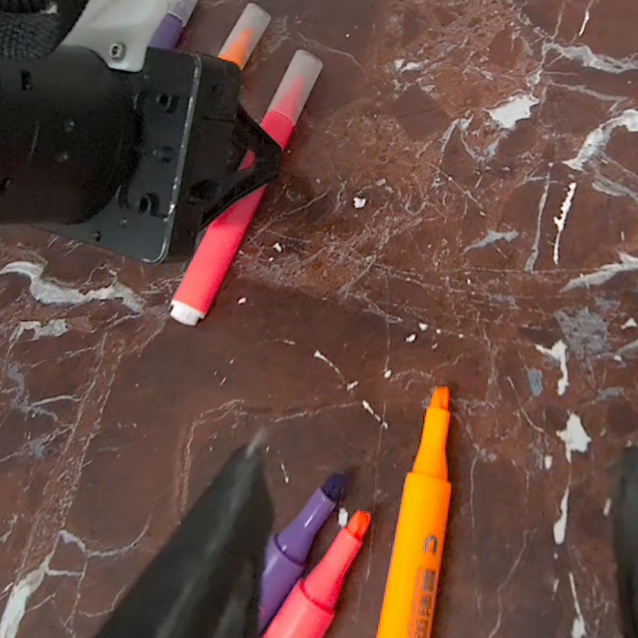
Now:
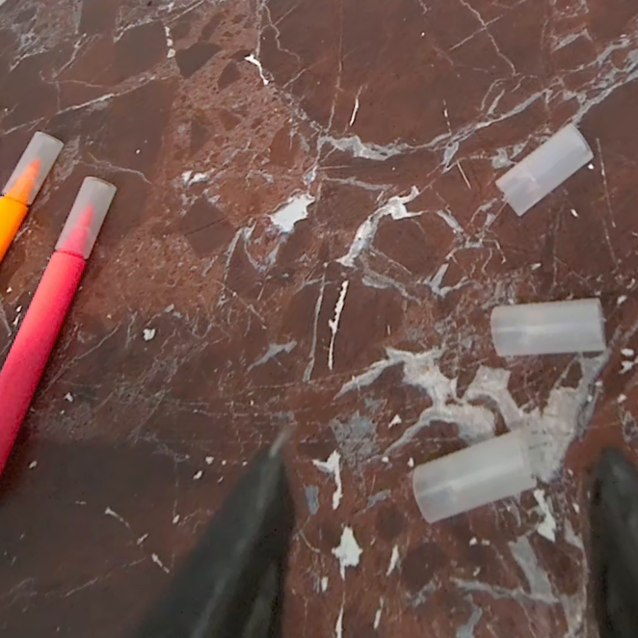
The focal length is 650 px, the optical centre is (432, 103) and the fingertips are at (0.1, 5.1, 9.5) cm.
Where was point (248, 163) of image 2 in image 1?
[465, 59]
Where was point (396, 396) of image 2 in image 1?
[631, 300]
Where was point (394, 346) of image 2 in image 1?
[629, 252]
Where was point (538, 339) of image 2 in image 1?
out of view
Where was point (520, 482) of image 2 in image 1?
out of view
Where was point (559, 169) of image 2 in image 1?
out of view
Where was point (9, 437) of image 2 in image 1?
[219, 271]
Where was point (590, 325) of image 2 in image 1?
out of view
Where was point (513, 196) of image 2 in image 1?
out of view
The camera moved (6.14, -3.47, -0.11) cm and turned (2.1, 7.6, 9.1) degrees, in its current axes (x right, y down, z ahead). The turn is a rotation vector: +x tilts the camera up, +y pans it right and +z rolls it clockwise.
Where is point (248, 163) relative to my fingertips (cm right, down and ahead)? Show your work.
Same point in image 1: (465, 59)
Lens distortion: small
Corrected for the turn = (465, 59) rotated by (-2.1, -7.6, -9.1) degrees = (374, 85)
Disparity in x = 374 - 248 = 126 px
Pixels from centre = 374 - 432 = -58 px
Depth = (focal length * move right - pixels from centre * move ahead) / disparity = (650 * 6.14 - (-58) * (-0.11)) / 126 = (3991 - 6.38) / 126 = 3984.62 / 126 = 31.6 cm
Right of the camera: about -8.9 cm
Down from the camera: about 2.7 cm
Offset = (right, down, depth) - fingertips = (-8.9, 2.7, 31.6) - (0.1, 5.1, 9.5) = (-9.0, -2.4, 22.1) cm
Would closing now pinch that exact spot? no
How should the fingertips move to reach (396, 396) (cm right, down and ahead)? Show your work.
Same point in image 1: (631, 300)
Lens distortion: small
Corrected for the turn = (631, 300) rotated by (-2.1, -7.6, -9.1) degrees = (571, 292)
Disparity in x = 571 - 396 = 175 px
Pixels from centre = 571 - 432 = 139 px
Depth = (focal length * move right - pixels from centre * move ahead) / disparity = (650 * 6.14 - 139 * (-0.11)) / 175 = (3991 - (-15.29)) / 175 = 4006.29 / 175 = 22.9 cm
Right of the camera: about -1.2 cm
Down from the camera: about 9.6 cm
Offset = (right, down, depth) - fingertips = (-1.2, 9.6, 22.9) - (0.1, 5.1, 9.5) = (-1.3, 4.5, 13.4) cm
Would closing now pinch that exact spot? no
